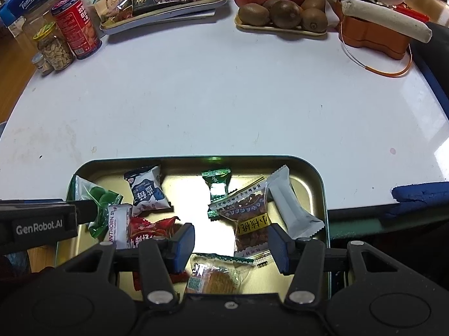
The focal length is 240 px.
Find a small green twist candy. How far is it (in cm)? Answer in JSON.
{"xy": [218, 183], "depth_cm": 27.6}
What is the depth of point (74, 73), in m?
0.432
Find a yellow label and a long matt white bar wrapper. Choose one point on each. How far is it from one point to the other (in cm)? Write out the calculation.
Yellow label: at (249, 221), depth ≈ 22.7 cm
Long matt white bar wrapper: at (291, 206), depth ≈ 24.0 cm
Gap in the image plane ≈ 4.6 cm
Depth gap = 24.0 − 22.7 = 1.3 cm
Total distance = √(gap in the image plane² + depth gap²) = √(4.6² + 1.3²) = 4.8 cm
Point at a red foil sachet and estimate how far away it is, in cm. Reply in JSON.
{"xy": [152, 227], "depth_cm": 24.4}
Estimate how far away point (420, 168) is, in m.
0.273
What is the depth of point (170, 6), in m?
0.413
